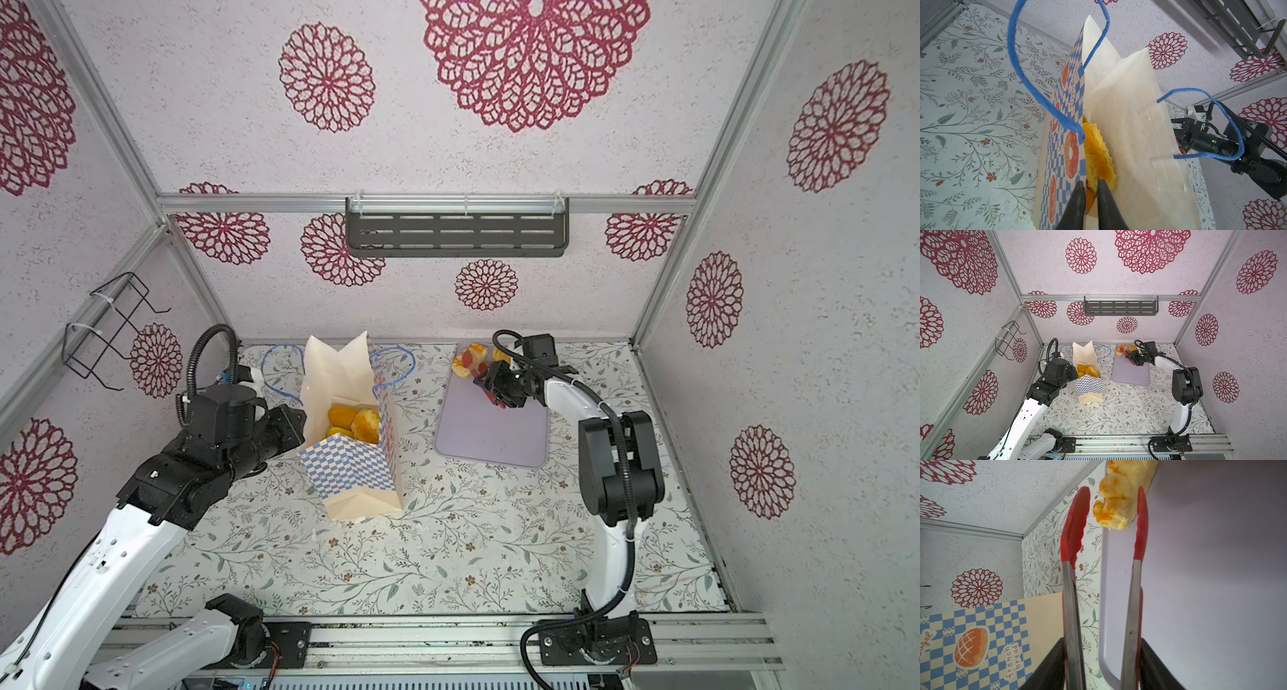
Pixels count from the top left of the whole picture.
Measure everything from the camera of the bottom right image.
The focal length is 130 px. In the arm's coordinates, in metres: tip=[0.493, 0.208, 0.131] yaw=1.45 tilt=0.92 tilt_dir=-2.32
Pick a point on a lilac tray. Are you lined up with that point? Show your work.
Lilac tray: pixel (1207, 579)
Spot straight below the gripper: (1101, 645)
Gap right in the image ~ 0.050 m
Gap up in the image ~ 0.043 m
Image right, in the arm's axes = (cos(yaw), sin(yaw)) = (cos(1.45), sin(1.45)) = (0.121, 0.993)
Image up, in the arm's axes = (-sin(yaw), cos(yaw)) = (-0.993, 0.121)
Move = gap right * image right + gap up * image up = 0.050 * (0.121, 0.993) + 0.043 * (-0.993, 0.121) = (-0.037, 0.055) m
Target = tip + move = (0.493, 0.208) + (-0.037, 0.055) = (0.456, 0.263) m
Length of the move = sqrt((-0.037)**2 + 0.055**2) = 0.066 m
Lined up (within 0.02 m)? 0.066 >= 0.02, so no
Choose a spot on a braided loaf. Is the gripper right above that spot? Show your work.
Braided loaf: pixel (1120, 500)
Spot straight below the gripper: (1101, 645)
Gap right in the image ~ -0.031 m (as if seen from straight overhead; perspective puts the point's pixel right of the landing spot)
Gap up in the image ~ 0.137 m
Image right, in the arm's axes = (cos(yaw), sin(yaw)) = (cos(1.45), sin(1.45)) = (0.121, 0.993)
Image up, in the arm's axes = (-sin(yaw), cos(yaw)) = (-0.993, 0.121)
Move = gap right * image right + gap up * image up = -0.031 * (0.121, 0.993) + 0.137 * (-0.993, 0.121) = (-0.140, -0.014) m
Target = tip + move = (0.493, 0.208) + (-0.140, -0.014) = (0.353, 0.194) m
Length of the move = sqrt((-0.140)**2 + (-0.014)**2) = 0.141 m
Lined up (within 0.02 m)? 0.141 >= 0.02, so no
